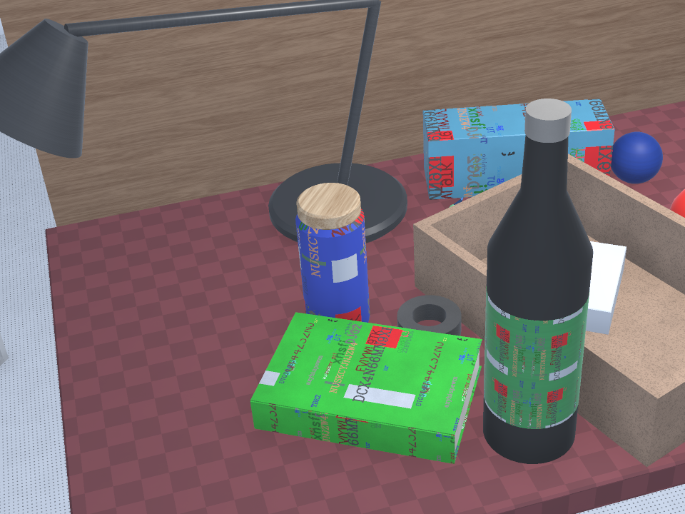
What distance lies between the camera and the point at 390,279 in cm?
105.3

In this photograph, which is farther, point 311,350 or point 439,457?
point 311,350

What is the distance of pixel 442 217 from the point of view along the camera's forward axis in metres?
1.003

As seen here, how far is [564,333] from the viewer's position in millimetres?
769

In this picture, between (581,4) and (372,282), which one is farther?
(581,4)

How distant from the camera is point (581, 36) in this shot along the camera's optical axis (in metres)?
1.546

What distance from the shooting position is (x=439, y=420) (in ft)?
2.777

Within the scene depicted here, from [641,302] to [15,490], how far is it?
1.364 metres

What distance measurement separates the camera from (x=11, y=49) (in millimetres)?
877

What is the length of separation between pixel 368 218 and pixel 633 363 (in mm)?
321

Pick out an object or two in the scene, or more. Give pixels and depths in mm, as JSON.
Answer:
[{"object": "jar", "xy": [333, 252], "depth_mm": 920}]

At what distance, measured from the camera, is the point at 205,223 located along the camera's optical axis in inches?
45.42

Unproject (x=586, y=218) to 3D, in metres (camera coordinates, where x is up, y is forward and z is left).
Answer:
(0.040, 1.080, -0.250)

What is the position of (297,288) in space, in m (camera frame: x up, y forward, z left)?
(-0.032, 1.050, 0.045)

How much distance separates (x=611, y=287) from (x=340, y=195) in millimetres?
268

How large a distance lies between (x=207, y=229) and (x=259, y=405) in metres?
0.317

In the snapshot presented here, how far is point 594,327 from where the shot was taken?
3.156 feet
